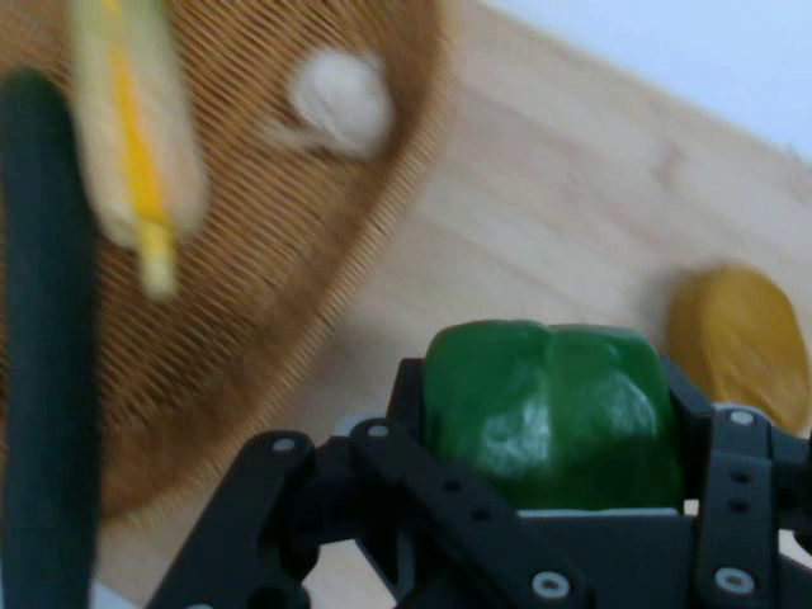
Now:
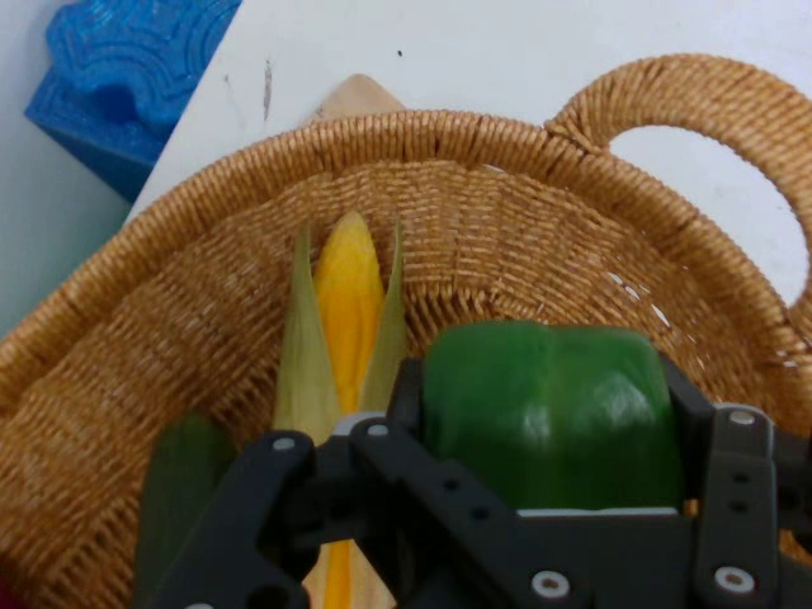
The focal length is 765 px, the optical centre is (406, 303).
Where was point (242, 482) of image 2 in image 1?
on the gripper
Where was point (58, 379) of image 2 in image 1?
out of view
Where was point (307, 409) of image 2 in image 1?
[92, 17]
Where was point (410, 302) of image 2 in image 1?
out of view
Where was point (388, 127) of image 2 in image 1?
out of view
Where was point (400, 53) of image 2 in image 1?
out of view
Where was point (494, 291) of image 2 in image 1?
out of view
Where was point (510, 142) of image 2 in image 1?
out of view
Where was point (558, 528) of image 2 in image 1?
on the gripper
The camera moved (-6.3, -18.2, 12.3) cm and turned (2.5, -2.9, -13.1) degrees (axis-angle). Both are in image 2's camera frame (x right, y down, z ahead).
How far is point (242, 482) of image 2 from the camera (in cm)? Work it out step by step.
Match in image 1: it moves with the camera, so can't triangulate
Estimated depth ≈ 12.6 cm
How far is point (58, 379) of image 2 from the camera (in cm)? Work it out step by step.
Match in image 1: out of view, so can't triangulate
Estimated depth ≈ 27.4 cm
